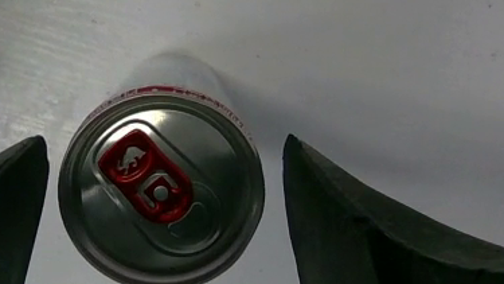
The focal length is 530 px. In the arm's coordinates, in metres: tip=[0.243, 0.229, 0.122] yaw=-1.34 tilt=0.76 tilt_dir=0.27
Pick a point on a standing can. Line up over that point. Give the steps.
Standing can: pixel (160, 185)
Going straight down, the gripper lands at: (162, 152)
Gap right in the picture ≈ 0.001 m
Gap up in the picture ≈ -0.004 m
Picture right, in the arm's axes = (cos(yaw), sin(yaw)) = (cos(-1.34), sin(-1.34)) = (0.229, -0.973)
Picture up, in the arm's axes = (-sin(yaw), cos(yaw)) = (0.973, 0.229)
Move = gap right × picture right + gap up × picture up = 0.001 × (0.229, -0.973) + (-0.004) × (0.973, 0.229) = (-0.004, -0.002) m
Goal = tip + move = (0.243, 0.229) + (-0.004, -0.002) = (0.239, 0.227) m
Distance to move = √((-0.004)² + (-0.002)²) = 0.004 m
Lined up before moving (within 0.02 m)? 0.004 < 0.02, so yes
